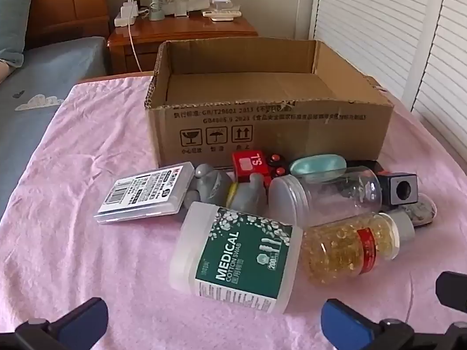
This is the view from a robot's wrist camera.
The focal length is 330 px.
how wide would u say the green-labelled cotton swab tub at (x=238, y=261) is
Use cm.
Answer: 8.1 centimeters
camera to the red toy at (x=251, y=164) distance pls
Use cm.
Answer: 30.0 centimeters
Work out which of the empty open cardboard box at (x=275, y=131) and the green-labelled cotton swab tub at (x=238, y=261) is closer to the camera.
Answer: the green-labelled cotton swab tub
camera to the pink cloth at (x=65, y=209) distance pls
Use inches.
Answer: 11.8 inches
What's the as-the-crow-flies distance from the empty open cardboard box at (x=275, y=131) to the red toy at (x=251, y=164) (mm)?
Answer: 41 millimeters
